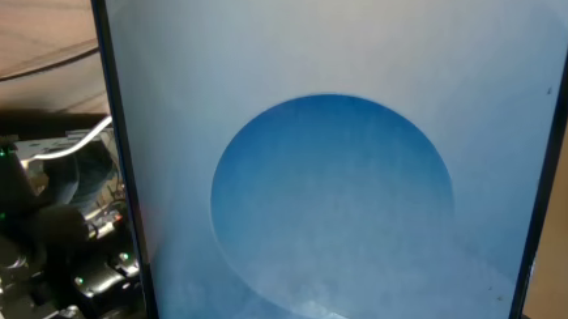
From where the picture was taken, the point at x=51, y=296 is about 0.42 meters away.
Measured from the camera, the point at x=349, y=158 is 0.07 meters away.
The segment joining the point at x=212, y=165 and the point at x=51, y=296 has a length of 0.42 meters.
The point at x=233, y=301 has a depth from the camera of 0.08 meters.
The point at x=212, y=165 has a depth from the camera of 0.08 meters.
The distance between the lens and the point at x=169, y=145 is 0.08 meters.
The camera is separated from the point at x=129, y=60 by 0.07 meters.
